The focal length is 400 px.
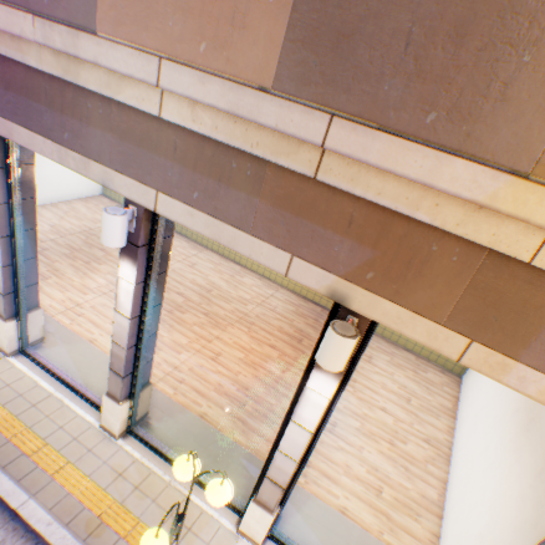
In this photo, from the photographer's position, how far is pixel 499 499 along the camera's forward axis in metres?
5.41

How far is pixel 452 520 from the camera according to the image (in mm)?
6489

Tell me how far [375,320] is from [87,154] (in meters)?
3.87

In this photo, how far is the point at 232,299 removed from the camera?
37.8ft

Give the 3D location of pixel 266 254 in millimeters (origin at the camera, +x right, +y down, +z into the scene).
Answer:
(-68, -169, 4112)

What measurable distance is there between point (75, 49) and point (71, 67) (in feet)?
0.87

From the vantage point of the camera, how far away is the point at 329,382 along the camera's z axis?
4.28 metres

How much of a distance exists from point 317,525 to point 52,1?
25.5ft

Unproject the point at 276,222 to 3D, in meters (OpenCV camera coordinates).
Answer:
(0.03, -0.48, 3.96)

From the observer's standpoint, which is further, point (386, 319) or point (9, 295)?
point (9, 295)

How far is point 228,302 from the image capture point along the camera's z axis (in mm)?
11283

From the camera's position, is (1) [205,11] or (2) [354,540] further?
(2) [354,540]

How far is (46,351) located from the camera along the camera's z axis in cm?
777

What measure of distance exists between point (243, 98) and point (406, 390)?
8720 mm

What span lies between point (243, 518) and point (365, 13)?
6.13m

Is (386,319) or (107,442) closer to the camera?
(386,319)

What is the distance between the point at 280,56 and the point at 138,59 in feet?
4.91

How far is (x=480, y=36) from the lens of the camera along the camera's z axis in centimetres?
271

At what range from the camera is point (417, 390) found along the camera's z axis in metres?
10.2

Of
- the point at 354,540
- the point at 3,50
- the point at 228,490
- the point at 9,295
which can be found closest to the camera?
the point at 228,490

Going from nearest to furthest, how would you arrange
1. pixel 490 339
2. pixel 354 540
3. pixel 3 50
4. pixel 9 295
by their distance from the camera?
pixel 490 339 → pixel 3 50 → pixel 354 540 → pixel 9 295

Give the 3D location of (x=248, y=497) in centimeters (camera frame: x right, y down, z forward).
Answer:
(-41, 372, 631)

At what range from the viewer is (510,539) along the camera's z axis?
4646 mm
